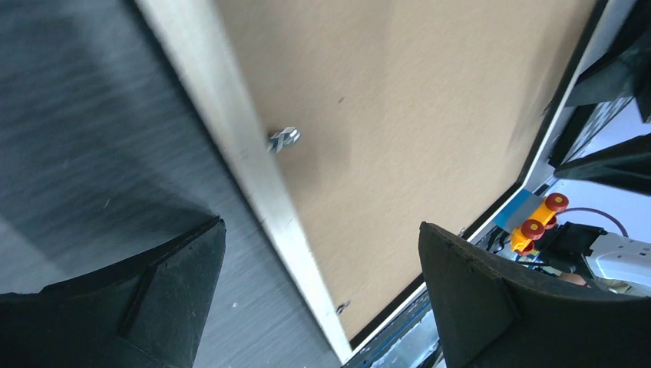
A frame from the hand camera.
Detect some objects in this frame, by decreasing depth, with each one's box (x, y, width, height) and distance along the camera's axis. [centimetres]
brown board: [217, 0, 376, 338], 18.8 cm
silver metal screw: [268, 127, 32, 26], 13.8 cm
white wooden strip: [137, 0, 215, 363], 9.3 cm

